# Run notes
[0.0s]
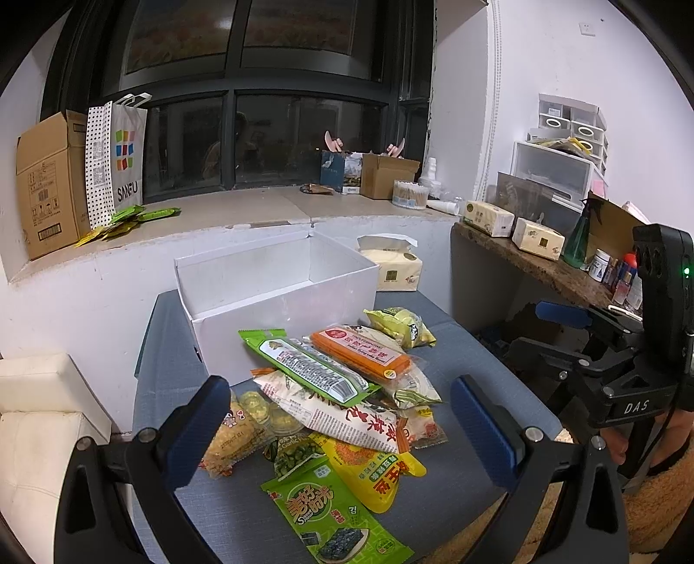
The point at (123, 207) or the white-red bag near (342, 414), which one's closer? The white-red bag near (342, 414).
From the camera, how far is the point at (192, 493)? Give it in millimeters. Roughly 192 mm.
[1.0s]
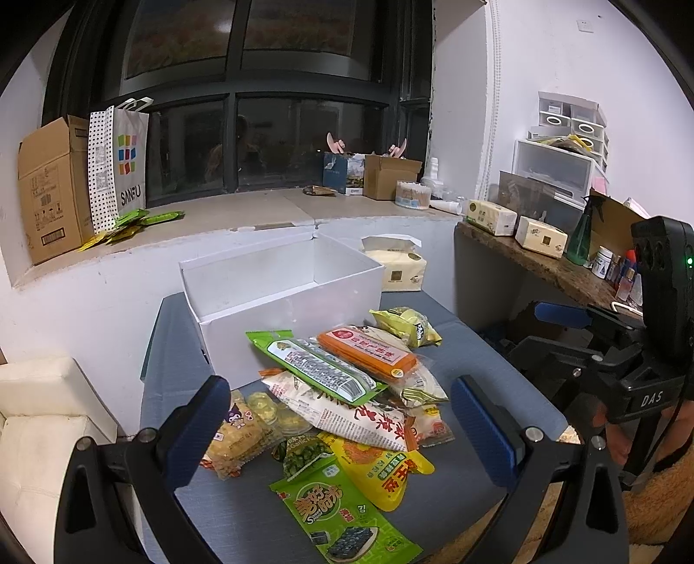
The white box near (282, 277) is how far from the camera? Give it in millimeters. Roughly 536 mm.
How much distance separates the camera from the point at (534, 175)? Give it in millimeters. Roughly 695 mm.
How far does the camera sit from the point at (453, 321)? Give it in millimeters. Roughly 500 mm.
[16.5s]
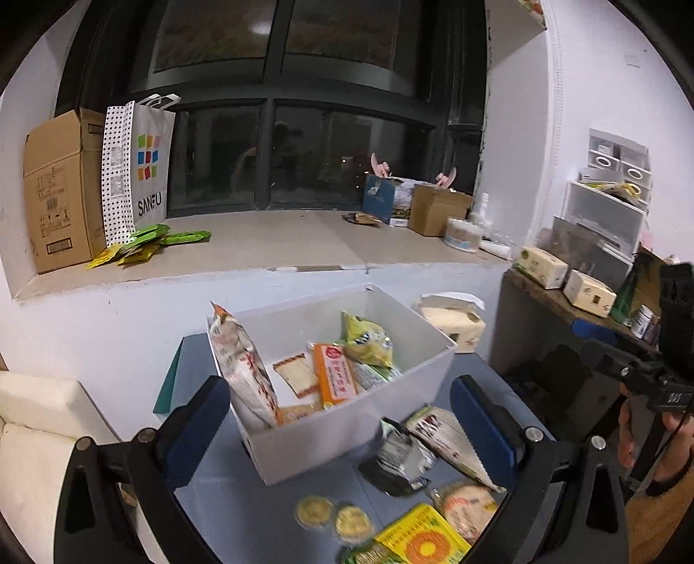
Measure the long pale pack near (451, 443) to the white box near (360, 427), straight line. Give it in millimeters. Roughly 119 mm.
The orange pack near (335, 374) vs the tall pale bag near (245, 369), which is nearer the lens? The tall pale bag.
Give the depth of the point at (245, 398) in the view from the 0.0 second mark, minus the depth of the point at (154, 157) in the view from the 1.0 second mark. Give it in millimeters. -455 mm.
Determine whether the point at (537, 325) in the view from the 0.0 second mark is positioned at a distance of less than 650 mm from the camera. Nope.
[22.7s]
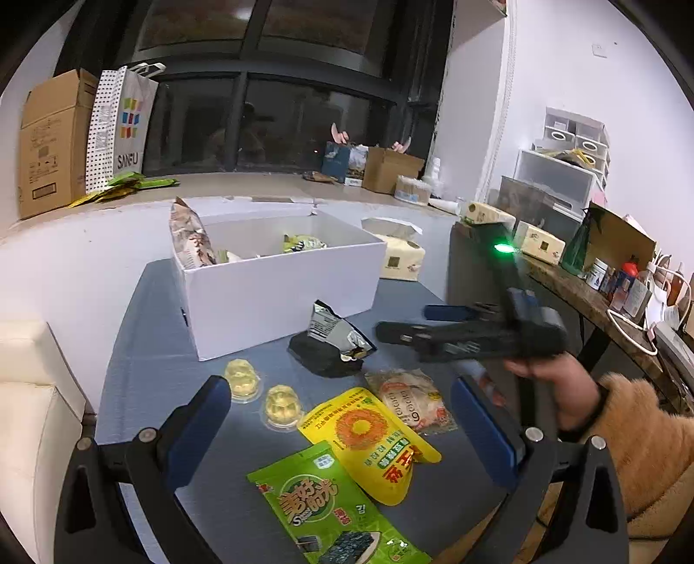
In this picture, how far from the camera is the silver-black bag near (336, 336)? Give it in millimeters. Roughly 287 mm.
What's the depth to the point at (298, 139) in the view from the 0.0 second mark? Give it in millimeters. Roughly 958 mm.
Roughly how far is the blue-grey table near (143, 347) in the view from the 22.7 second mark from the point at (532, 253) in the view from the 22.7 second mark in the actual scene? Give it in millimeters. Roughly 856 mm.
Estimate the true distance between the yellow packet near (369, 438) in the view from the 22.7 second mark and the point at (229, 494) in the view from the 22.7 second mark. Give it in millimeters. Roughly 133 mm.
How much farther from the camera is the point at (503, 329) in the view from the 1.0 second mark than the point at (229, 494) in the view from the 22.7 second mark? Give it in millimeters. 1071 mm.
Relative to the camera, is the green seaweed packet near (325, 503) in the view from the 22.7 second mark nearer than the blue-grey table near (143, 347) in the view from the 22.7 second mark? Yep.
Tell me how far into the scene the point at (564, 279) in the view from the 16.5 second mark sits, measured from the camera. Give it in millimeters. Roughly 576 mm.
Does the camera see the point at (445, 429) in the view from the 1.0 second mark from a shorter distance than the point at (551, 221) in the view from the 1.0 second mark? Yep.
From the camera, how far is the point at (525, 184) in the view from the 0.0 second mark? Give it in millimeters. Roughly 608 mm.
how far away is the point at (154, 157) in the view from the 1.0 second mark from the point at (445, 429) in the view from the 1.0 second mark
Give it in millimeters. Roughly 1225 mm.
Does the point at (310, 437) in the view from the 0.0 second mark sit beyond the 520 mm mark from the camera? Nope.
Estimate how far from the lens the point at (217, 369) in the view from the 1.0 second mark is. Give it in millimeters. Roughly 298 mm.
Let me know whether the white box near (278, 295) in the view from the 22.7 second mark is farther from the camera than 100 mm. Yep.
